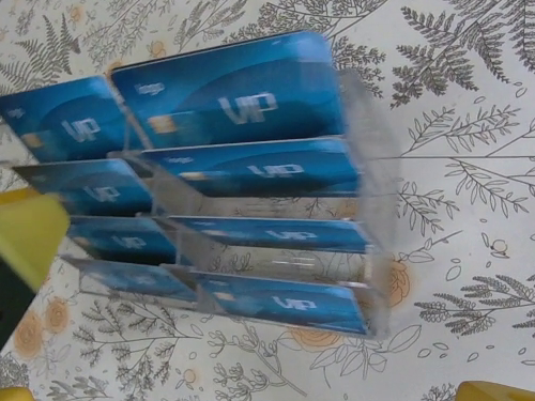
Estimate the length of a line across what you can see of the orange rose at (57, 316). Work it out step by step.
Actual span ≈ 2.9 cm
Edges: (57, 297), (57, 333)
Apparent span = 333 - 297 = 36 px
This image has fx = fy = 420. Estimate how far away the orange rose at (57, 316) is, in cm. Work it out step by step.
Depth = focal length · actual span / apparent span = 420 · 2.9 / 36 = 33.8 cm
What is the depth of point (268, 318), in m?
0.233
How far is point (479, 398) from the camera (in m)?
0.084
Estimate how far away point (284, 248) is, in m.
0.235
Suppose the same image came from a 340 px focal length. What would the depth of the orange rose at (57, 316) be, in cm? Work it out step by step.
Depth = focal length · actual span / apparent span = 340 · 2.9 / 36 = 27.4 cm
